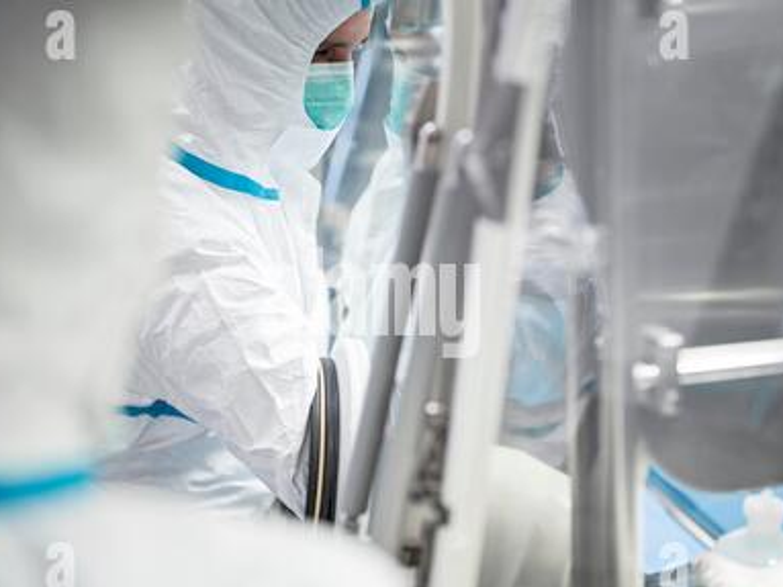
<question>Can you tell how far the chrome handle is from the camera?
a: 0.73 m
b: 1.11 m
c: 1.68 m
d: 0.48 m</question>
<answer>c</answer>
